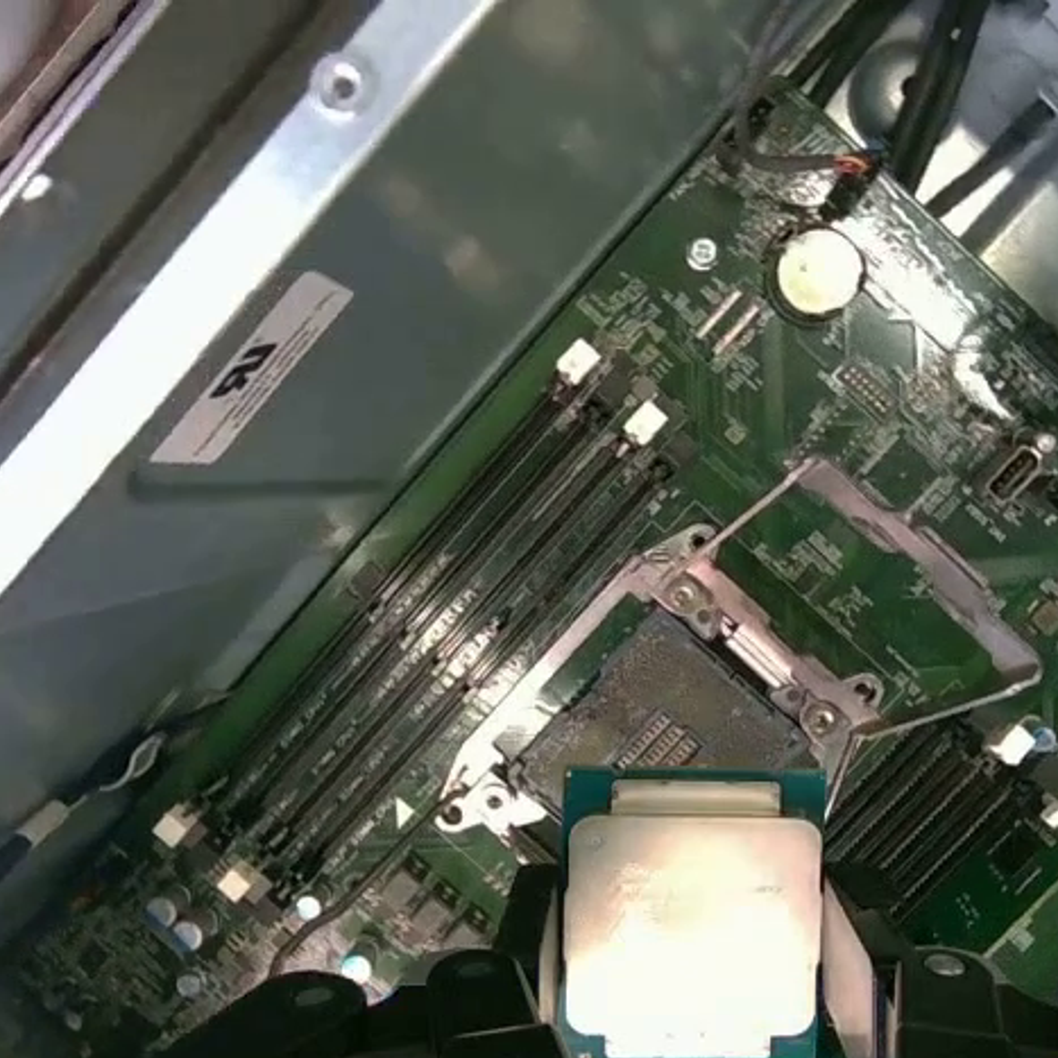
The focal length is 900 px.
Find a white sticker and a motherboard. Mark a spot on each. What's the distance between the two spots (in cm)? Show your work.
White sticker: at (313, 304), depth ~ 11.1 cm
Motherboard: at (796, 504), depth ~ 22.4 cm
Offset across the image ~ 8.1 cm
Depth offset = 22.4 - 11.1 = 11.3 cm
Distance = sqrt(offset across the image**2 + depth offset**2) = sqrt(8.1**2 + 11.3**2) = 13.9 cm
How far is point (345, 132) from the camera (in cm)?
7.2
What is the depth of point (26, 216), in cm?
7.1
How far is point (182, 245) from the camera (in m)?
0.07
